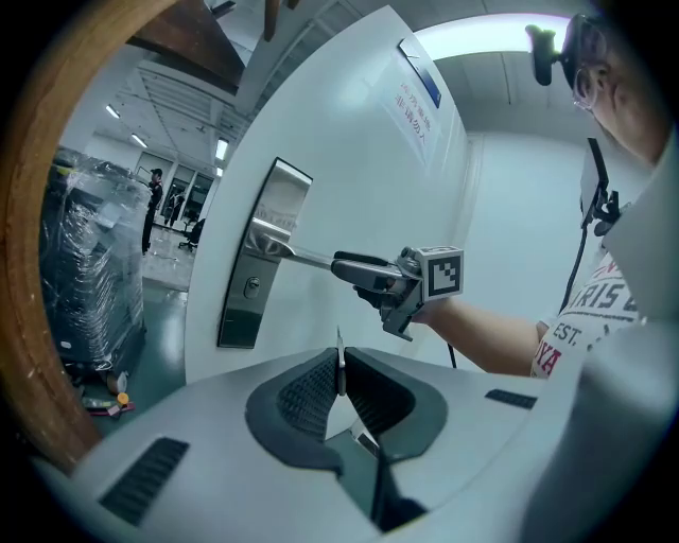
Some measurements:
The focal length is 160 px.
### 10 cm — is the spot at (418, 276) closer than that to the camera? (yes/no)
No

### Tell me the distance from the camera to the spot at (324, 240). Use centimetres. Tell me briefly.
About 31.1 cm.

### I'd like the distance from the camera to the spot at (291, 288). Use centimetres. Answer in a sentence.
The camera is 29.8 cm from the spot at (291, 288).

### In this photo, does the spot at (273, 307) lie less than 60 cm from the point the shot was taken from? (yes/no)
Yes

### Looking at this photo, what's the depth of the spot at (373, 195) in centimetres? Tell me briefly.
Roughly 35.2 cm from the viewpoint.

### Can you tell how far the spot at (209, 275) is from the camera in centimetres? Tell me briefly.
Estimated at 20.2 cm.

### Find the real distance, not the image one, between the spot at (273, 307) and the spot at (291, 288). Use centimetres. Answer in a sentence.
It comes to 4.8 cm.

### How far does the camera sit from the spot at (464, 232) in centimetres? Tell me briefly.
Around 70.1 cm.

